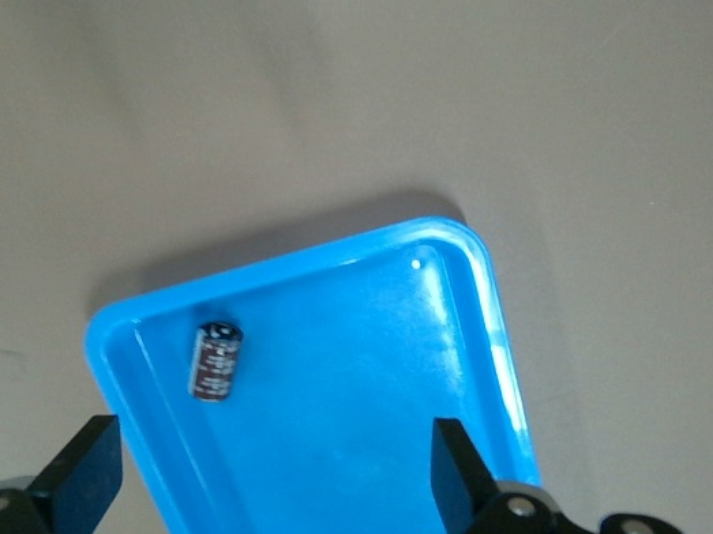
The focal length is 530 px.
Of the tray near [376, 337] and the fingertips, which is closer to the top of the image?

The tray near [376, 337] is closer to the top edge than the fingertips.

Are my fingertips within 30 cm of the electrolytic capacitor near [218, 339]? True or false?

true

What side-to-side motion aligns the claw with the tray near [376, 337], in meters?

Maybe 0.055 m right.

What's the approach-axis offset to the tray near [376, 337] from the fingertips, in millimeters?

Roughly 192 mm ahead of the tips.

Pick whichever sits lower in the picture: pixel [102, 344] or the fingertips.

In the picture, the fingertips appear lower than pixel [102, 344].

